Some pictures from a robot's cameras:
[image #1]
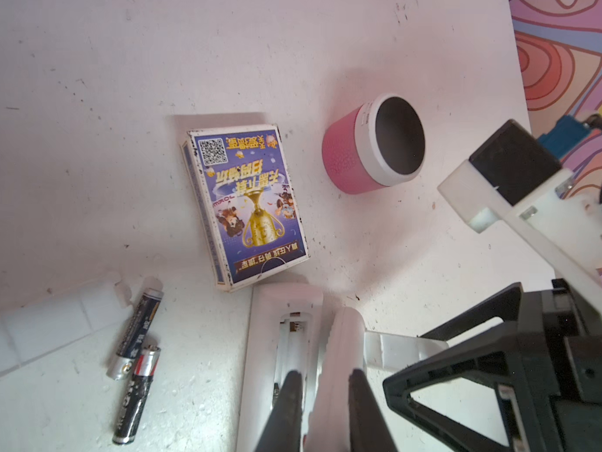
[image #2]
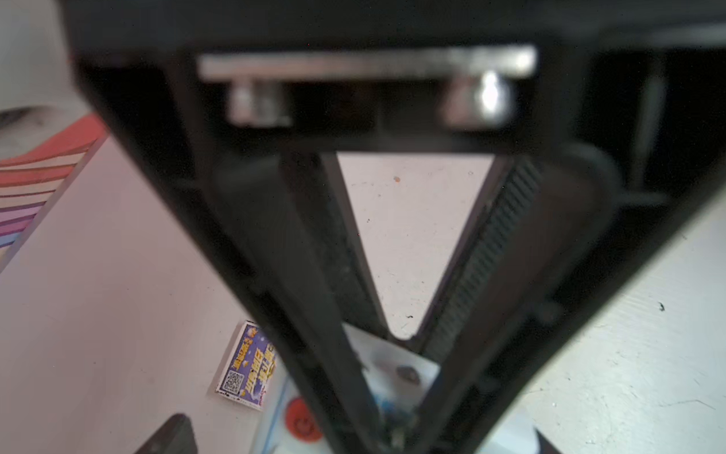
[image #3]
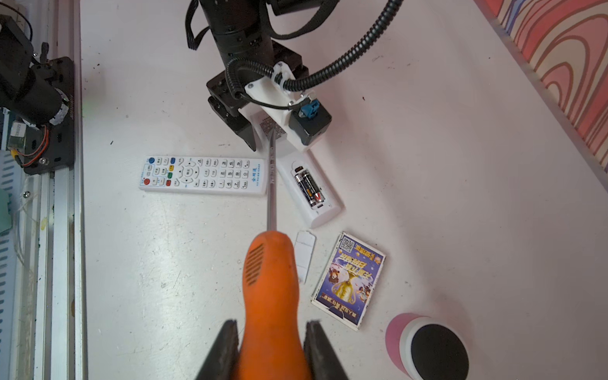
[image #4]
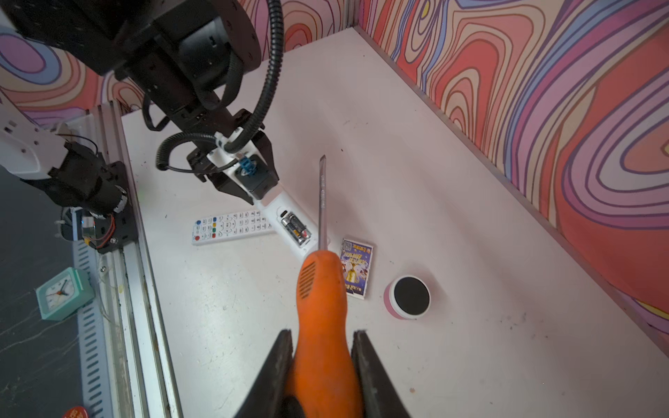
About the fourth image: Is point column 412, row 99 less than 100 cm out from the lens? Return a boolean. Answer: True
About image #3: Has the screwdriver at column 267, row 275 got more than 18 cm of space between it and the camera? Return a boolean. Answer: False
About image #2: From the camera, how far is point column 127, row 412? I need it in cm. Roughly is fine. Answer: Looks like 32 cm.
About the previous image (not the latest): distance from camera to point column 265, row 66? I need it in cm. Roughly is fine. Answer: I'd estimate 25 cm.
